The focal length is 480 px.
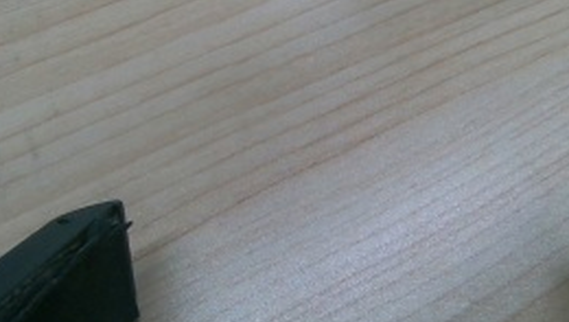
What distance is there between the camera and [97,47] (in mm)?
132

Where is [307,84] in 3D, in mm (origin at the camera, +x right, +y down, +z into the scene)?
(6, -19, 122)

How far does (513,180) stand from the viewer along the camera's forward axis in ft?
0.34

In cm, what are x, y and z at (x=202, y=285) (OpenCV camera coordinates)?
(-1.7, 2.6, 9.8)

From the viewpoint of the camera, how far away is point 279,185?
10.8 cm

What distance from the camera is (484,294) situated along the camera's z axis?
92 mm

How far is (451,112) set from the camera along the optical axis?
0.12 metres

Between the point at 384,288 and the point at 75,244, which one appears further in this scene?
the point at 384,288

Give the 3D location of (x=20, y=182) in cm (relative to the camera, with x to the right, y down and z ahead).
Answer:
(-6.1, 0.5, 11.3)

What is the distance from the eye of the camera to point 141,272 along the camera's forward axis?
10.0 cm

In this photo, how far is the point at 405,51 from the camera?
4.93 inches

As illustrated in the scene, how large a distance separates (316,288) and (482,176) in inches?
1.80

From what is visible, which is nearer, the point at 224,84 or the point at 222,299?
the point at 222,299

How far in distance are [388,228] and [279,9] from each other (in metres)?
0.07

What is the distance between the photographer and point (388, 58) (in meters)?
0.12

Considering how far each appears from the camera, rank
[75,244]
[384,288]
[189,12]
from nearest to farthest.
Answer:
[75,244], [384,288], [189,12]

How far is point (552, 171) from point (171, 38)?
0.334 ft

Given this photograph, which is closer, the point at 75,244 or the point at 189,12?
the point at 75,244

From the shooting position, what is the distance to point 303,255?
0.326 feet

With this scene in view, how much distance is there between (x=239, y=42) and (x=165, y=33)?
0.02 m

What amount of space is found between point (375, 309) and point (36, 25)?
0.12 metres

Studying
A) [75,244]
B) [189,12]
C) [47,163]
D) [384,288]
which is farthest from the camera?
[189,12]
